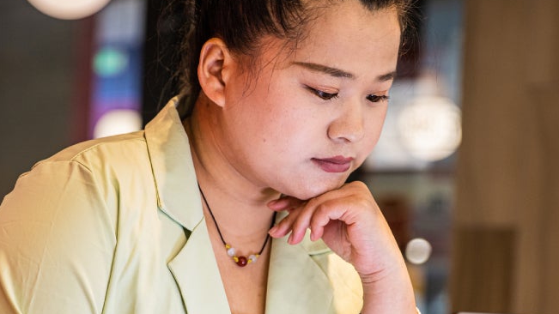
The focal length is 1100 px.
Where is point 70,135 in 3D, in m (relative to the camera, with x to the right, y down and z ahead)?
(-1.00, -0.10, 5.22)

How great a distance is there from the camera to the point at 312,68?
1.32m

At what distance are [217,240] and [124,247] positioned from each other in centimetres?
21

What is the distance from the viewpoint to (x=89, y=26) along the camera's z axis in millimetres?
5251

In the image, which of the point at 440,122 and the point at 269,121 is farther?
the point at 440,122

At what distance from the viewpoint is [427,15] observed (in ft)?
12.6

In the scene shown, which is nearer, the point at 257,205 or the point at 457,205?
the point at 257,205

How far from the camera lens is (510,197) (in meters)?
3.05

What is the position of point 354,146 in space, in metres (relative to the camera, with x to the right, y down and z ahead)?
(0.09, -0.01, 1.35)

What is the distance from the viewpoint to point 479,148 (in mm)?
3135

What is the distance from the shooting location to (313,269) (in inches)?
58.6

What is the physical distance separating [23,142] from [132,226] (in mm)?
4069

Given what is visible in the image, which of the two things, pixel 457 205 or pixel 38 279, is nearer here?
pixel 38 279

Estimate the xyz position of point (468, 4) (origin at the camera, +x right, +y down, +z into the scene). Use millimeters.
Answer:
(535, -433, 3214)

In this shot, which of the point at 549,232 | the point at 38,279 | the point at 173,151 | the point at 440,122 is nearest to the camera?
the point at 38,279

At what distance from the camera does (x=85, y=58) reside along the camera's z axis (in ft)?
17.2

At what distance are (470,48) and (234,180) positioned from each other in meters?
1.86

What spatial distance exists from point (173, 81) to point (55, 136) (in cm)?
349

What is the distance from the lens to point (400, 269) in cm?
139

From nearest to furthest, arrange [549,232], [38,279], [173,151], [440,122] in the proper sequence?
1. [38,279]
2. [173,151]
3. [549,232]
4. [440,122]

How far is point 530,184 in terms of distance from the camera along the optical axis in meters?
3.01

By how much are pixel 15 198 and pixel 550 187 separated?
6.52 feet

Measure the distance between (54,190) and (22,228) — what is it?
0.07m
